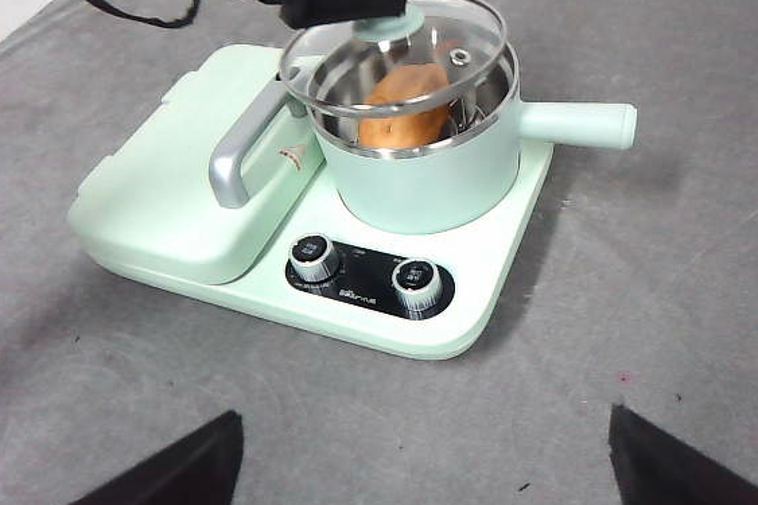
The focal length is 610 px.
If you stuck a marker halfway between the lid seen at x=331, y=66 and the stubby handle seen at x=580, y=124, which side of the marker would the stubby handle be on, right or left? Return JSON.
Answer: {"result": "right"}
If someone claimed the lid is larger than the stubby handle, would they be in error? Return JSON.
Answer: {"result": "no"}
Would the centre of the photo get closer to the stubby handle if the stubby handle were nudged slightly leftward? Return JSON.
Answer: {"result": "yes"}
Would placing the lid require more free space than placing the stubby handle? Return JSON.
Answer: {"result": "yes"}
